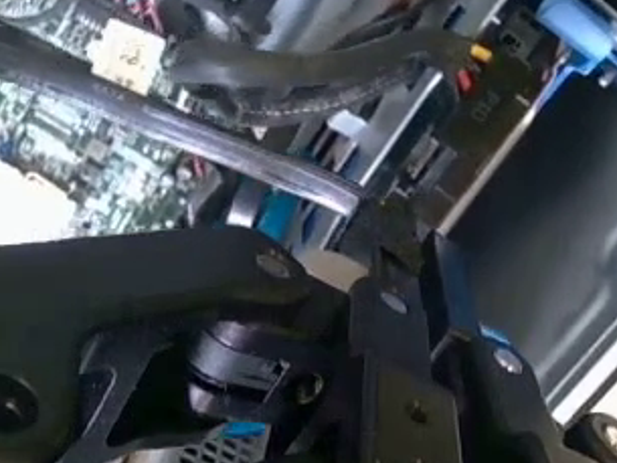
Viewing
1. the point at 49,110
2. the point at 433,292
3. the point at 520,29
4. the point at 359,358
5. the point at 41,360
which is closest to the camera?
the point at 41,360

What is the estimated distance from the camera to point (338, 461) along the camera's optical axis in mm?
85

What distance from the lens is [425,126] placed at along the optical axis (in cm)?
18.4

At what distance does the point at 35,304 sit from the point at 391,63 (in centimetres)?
9.7

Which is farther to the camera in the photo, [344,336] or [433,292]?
[433,292]

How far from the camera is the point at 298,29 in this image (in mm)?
312

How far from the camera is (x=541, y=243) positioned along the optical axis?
0.246 meters

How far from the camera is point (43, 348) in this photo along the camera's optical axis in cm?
7.8

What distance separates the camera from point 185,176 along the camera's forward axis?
316 mm

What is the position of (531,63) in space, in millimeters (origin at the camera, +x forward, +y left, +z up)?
(172, -48, 36)

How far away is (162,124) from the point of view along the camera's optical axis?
0.158 metres

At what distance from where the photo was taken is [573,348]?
0.201 meters

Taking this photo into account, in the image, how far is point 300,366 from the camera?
4.27 inches

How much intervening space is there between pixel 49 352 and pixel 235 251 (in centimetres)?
3.7

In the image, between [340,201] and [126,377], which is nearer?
[126,377]

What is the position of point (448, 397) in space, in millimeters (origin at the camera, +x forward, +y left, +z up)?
(96, -17, -20)

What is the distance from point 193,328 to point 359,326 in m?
0.021

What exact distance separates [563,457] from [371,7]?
0.238 meters

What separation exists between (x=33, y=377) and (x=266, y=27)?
0.824ft

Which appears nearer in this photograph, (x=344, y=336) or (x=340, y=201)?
(x=344, y=336)

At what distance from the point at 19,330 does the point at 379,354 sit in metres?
0.043

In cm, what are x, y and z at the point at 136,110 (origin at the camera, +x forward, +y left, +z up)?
(15.8, 3.2, 2.3)

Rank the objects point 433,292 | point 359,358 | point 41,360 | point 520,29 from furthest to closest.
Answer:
point 520,29
point 433,292
point 359,358
point 41,360
